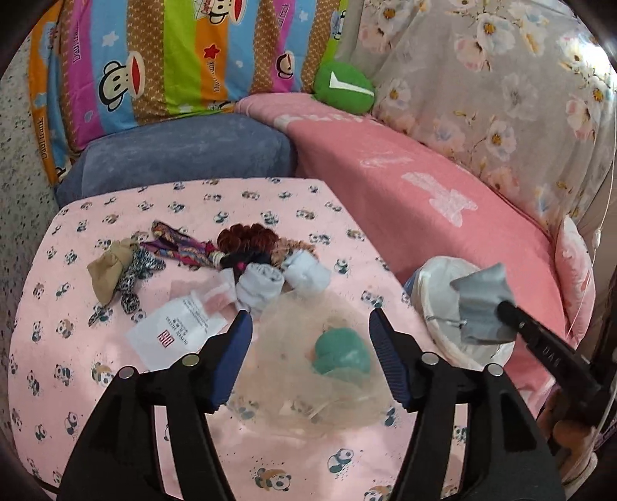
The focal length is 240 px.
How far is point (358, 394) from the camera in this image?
23.4 centimetres

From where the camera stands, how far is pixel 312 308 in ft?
1.006

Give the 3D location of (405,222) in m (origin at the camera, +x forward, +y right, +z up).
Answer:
(0.550, 0.236, 0.068)

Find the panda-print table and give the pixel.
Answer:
(77, 365)

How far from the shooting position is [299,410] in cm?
21.1

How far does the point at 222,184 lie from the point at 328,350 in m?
0.396

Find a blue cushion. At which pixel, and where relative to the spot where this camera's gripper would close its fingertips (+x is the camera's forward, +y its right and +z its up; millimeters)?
(185, 150), offset (446, -359, 323)

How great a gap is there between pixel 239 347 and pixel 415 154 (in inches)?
38.44

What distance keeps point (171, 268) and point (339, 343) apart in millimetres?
248

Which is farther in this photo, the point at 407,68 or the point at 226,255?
the point at 407,68

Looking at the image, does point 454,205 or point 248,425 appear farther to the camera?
point 454,205

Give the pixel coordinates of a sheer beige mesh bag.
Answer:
[308,370]

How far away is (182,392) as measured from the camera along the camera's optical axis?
0.055 metres

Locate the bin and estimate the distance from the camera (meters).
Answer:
(435, 292), 0.461 meters

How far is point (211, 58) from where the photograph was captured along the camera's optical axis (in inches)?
25.14

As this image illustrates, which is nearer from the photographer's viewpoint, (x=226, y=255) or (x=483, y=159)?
(x=226, y=255)

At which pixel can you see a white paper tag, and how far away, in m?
[177,328], 0.225 m

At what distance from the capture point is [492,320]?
186 mm

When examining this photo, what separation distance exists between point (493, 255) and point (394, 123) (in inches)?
38.17

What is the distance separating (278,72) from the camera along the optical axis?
2.933ft

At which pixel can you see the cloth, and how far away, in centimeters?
[481, 304], 19.3 centimeters

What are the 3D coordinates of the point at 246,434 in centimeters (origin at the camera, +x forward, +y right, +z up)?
(17.9, -6.3, -18.5)

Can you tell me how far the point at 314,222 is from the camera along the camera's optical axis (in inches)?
17.41
